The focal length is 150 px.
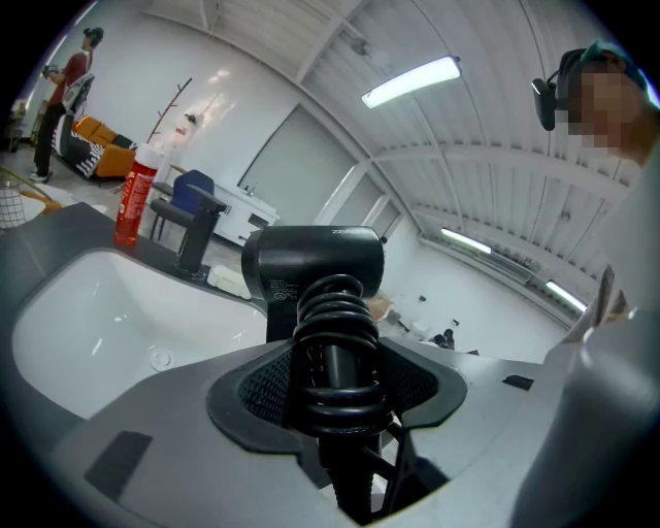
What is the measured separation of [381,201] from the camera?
141.61 inches

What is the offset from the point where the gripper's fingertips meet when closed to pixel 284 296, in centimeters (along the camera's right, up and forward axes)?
(-4.8, 2.7, 0.8)

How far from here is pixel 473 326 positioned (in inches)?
117.08

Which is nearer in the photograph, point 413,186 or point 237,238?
point 237,238

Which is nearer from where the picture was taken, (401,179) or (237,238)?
(237,238)

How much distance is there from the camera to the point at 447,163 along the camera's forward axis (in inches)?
66.22

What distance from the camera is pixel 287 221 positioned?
9.481 feet

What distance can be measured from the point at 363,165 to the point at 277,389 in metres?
3.65

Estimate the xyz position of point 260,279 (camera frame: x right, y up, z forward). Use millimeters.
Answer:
(-58, -13, 113)

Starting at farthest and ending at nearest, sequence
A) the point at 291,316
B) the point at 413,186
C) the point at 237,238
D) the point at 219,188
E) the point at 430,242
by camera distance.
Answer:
the point at 430,242
the point at 413,186
the point at 237,238
the point at 219,188
the point at 291,316

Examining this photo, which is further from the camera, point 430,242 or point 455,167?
point 430,242

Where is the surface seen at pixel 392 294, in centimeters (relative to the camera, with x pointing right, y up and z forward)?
(181.0, -100.2, 475.2)

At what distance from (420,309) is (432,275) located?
1.07 metres

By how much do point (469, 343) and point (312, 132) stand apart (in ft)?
18.97

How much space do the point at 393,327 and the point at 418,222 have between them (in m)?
2.97

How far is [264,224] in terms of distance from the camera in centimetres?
213.7

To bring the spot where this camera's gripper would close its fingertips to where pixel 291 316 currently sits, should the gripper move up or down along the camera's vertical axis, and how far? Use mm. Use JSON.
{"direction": "down", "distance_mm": 90}

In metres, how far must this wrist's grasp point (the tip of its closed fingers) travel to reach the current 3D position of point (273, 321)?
0.29

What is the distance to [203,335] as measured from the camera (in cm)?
23.8

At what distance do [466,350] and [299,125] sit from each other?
605.3 cm

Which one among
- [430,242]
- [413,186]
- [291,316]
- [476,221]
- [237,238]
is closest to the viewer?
[291,316]

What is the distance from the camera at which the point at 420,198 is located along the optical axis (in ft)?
10.98

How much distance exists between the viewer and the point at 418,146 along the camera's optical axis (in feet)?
6.42

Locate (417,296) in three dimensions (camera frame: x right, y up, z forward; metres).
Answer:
(2.443, -1.005, 4.316)

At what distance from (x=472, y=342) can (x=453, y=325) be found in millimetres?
678

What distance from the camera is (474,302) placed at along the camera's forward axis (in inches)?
123.77

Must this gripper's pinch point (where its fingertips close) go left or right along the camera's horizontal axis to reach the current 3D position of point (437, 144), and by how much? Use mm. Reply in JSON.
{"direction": "right", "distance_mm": 1279}
